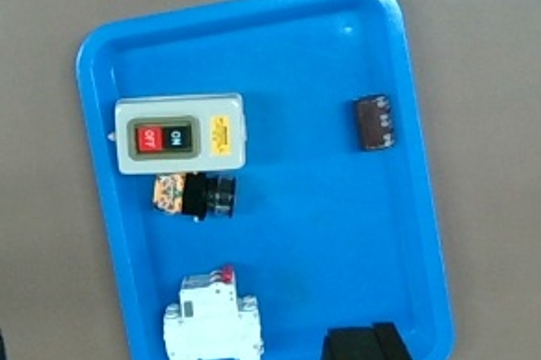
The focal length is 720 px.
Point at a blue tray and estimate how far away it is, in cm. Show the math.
Position in the image: (329, 238)
Edges: (106, 228), (426, 169)
Apparent size = √((426 − 106)² + (228 − 169)²) = 325 px
True size ≈ 26.3 cm
Distance = focal length × true size / apparent size = 720 × 26.3 / 325 = 58.3 cm
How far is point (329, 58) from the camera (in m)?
0.599
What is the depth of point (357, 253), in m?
0.612
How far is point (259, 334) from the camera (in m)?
0.583
